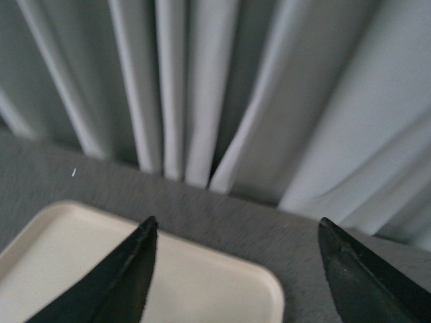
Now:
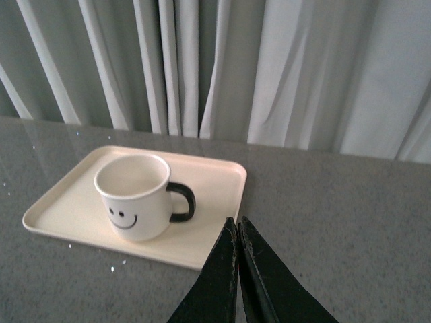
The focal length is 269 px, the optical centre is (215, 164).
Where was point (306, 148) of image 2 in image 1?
[371, 232]
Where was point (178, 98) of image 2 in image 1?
[182, 136]
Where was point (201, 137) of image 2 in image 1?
[212, 189]
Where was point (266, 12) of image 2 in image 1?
[389, 27]
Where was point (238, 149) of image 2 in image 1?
[267, 222]
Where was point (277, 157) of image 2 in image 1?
hidden
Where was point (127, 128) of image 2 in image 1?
[103, 157]
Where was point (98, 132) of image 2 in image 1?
[58, 160]
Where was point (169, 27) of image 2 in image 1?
[175, 26]
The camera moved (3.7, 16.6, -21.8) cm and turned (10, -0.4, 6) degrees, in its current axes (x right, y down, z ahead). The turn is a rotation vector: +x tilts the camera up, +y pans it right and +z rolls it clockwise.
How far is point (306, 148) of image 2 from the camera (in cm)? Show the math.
Match in image 1: (371, 232)
Lens distortion: small
Without the rotation = (371, 232) rotated by (-10, 0.4, -6) degrees = (392, 267)
Shift in y = 267 - 148 = 119 px
Pixels from centre = 267 - 164 = 103 px
Depth = (focal length * move down - pixels from centre * move ahead) / shift = (269 * 16.6 - 103 * (-21.8)) / 119 = (4465.4 - (-2245.4)) / 119 = 6710.8 / 119 = 56.4 cm
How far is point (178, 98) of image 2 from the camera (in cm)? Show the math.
Match in image 1: (182, 136)
Lens distortion: small
Without the rotation = (182, 136) rotated by (-10, 0.4, -6) degrees = (184, 186)
Shift in y = 186 - 98 = 88 px
Pixels from centre = 186 - 164 = 22 px
Depth = (focal length * move down - pixels from centre * move ahead) / shift = (269 * 16.6 - 22 * (-21.8)) / 88 = (4465.4 - (-479.6)) / 88 = 4945 / 88 = 56.2 cm
